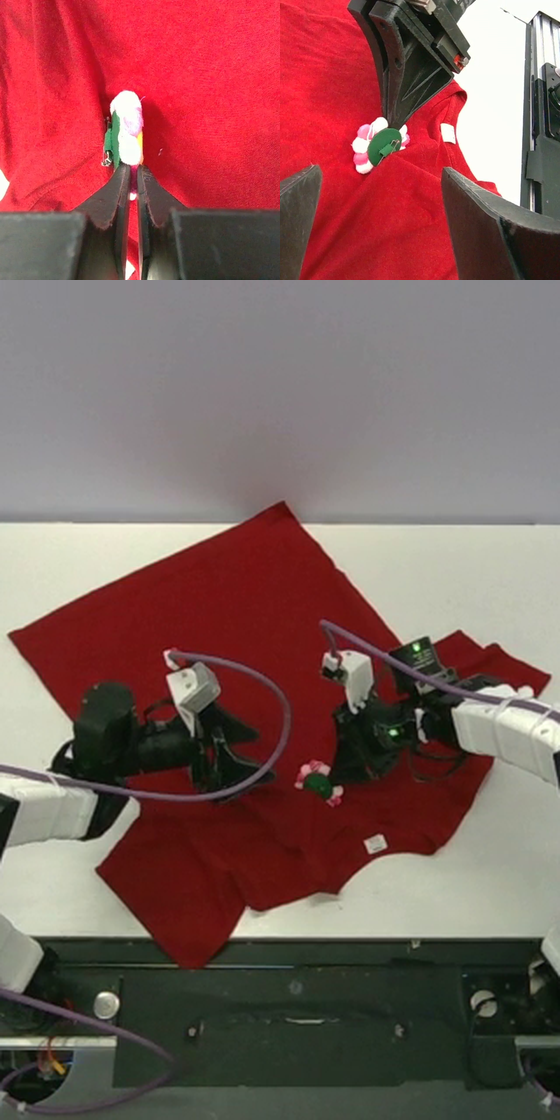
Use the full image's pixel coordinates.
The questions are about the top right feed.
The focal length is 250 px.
(1) which is nearer, the small white neck tag at (447, 133) or the small flower-shaped brooch at (379, 146)
Solution: The small flower-shaped brooch.
(2) For this image, determine the depth of the surface at (285, 80). Give it in centimeters.
Solution: 27 centimeters.
(3) What depth does the camera see the surface at (415, 175) at in centimeters?
Solution: 27 centimeters.
(4) What's the depth to the surface at (293, 147) in centimeters?
Solution: 24 centimeters.
(5) What's the 3D distance the surface at (540, 92) to the small flower-shaped brooch at (379, 146) in centimeters?
Solution: 36 centimeters.
(6) Depth-wise, the surface at (392, 234) or the surface at (442, 29): which comes first?
Solution: The surface at (442, 29).
